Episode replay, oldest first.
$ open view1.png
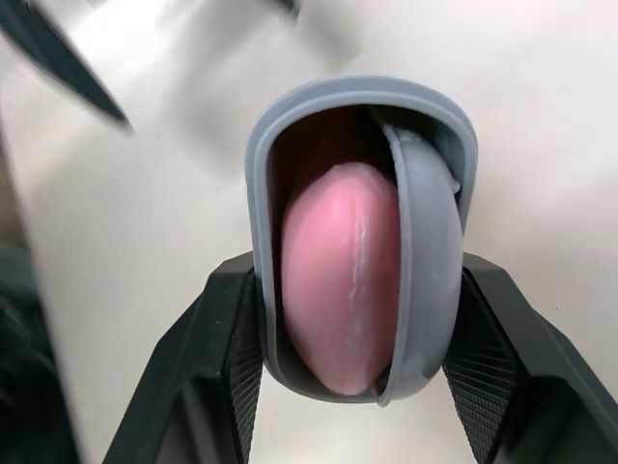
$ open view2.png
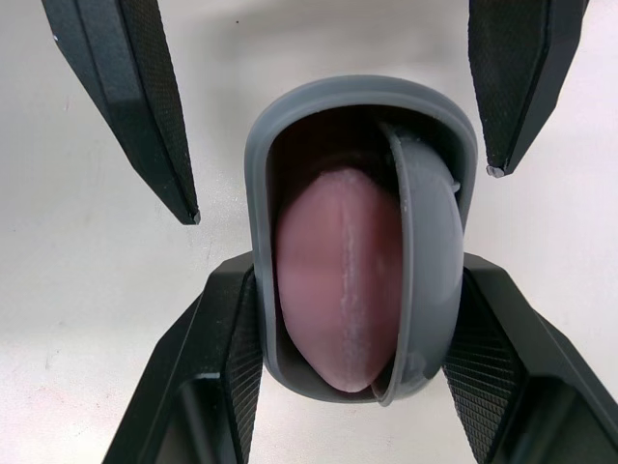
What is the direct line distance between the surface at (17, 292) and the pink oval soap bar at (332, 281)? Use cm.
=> 13.7 centimeters.
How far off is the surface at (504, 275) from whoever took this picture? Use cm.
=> 7.2 centimeters.
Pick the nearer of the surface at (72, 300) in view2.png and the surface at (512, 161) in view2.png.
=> The surface at (512, 161) in view2.png.
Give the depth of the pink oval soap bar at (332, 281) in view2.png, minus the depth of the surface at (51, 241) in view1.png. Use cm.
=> -16.1 centimeters.
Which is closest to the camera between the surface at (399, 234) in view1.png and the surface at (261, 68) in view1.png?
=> The surface at (399, 234) in view1.png.
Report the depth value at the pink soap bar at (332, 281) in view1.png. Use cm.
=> 6.0 centimeters.
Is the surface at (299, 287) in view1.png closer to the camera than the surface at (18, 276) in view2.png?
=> Yes.
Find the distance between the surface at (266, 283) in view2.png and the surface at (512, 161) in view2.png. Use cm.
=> 5.6 centimeters.
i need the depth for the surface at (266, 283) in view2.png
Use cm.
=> 7.0 centimeters.
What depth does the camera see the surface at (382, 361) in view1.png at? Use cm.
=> 6.7 centimeters.
